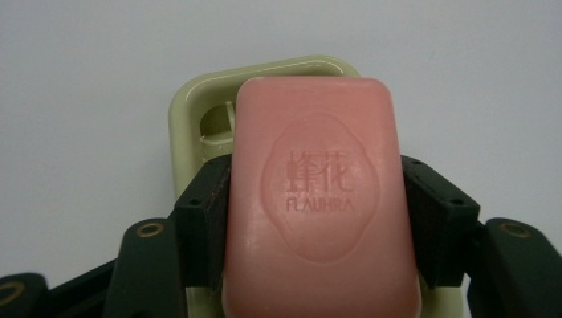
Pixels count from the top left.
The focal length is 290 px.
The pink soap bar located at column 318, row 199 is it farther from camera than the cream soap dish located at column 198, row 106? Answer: no
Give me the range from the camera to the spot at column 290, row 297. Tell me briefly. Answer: It's about 6.3 centimeters away.
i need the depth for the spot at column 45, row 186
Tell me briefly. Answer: 13.4 centimeters.
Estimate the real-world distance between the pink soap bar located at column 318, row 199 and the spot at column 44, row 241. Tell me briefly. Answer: Looks like 12.7 centimeters.
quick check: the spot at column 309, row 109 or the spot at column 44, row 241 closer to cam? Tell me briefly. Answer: Pretty sure it's the spot at column 309, row 109.
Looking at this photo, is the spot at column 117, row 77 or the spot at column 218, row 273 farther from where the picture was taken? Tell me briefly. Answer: The spot at column 117, row 77 sits farther back.
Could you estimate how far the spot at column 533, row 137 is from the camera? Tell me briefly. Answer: I'd say 15.0 centimeters.
